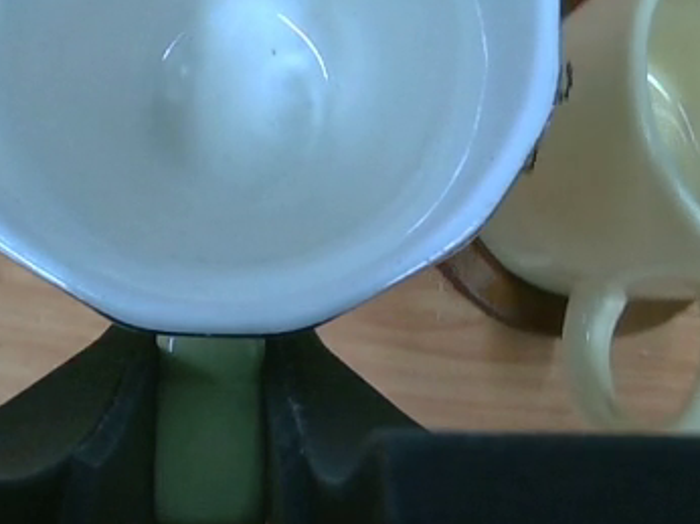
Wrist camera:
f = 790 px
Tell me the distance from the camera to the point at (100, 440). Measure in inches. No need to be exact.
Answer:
About 3 in.
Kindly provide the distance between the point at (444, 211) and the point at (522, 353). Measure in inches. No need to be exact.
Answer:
About 7 in.
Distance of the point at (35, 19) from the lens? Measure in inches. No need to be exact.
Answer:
About 4 in from the camera.
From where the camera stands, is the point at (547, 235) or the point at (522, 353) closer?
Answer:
The point at (547, 235) sits closer.
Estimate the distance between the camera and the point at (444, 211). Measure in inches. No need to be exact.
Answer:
It's roughly 4 in from the lens.
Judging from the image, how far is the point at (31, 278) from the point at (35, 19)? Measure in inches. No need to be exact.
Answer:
Roughly 5 in in a straight line.
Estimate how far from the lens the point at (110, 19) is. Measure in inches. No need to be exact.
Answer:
Roughly 4 in from the viewpoint.
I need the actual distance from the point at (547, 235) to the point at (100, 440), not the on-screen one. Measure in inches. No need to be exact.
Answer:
Estimated: 6 in.
